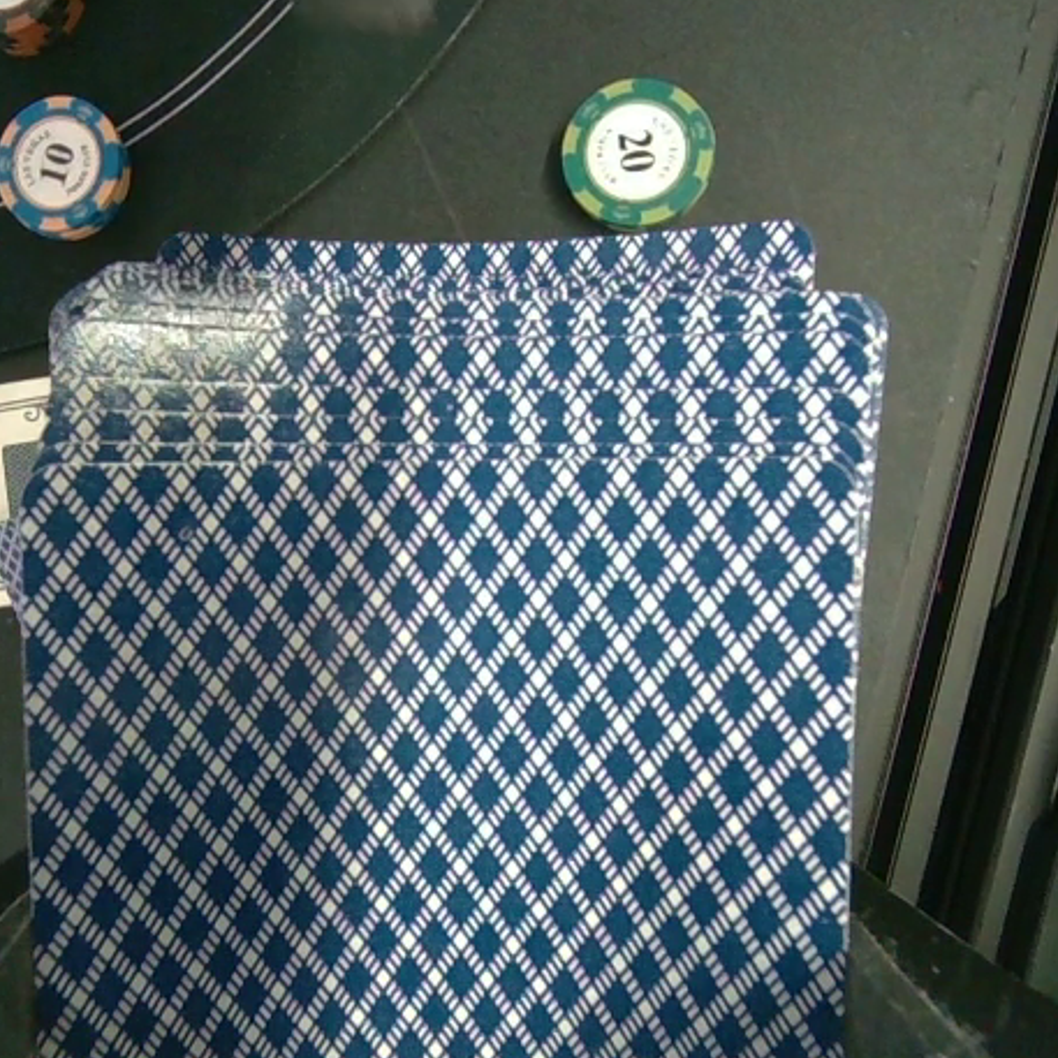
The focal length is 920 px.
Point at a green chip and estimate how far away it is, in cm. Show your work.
Location: (637, 142)
Edge pixels: (563, 153), (714, 153)
Apparent size = 714 − 563 = 151 px
Real size ≈ 4.0 cm
Depth = focal length × real size ÷ apparent size = 920 × 4.0 ÷ 151 = 24.4 cm
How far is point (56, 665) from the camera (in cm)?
7.2
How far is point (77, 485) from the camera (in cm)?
7.1
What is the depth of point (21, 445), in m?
0.262
